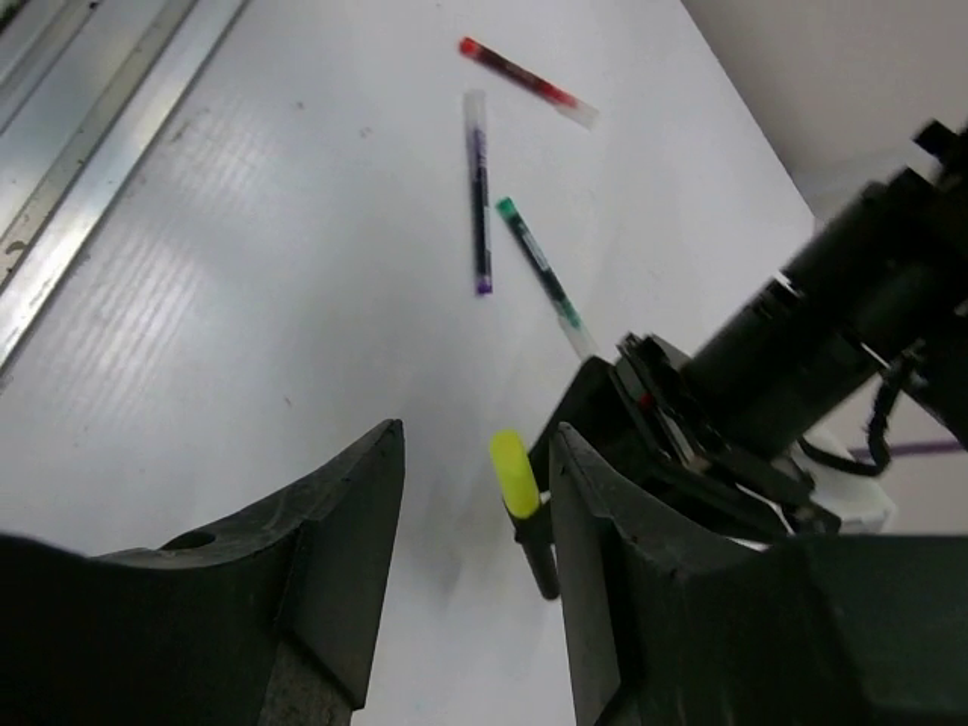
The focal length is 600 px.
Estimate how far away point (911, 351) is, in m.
0.223
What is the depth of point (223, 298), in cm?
28.7
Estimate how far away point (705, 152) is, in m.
0.629
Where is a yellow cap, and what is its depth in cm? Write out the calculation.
Position in the image: (508, 454)
Endpoints: (502, 432), (527, 516)
Size in pixels = √((527 − 502)² + (516 − 432)²) = 88 px
True size ≈ 4.0 cm
Depth = focal length × true size ÷ size in pixels = 600 × 4.0 ÷ 88 = 27.3 cm
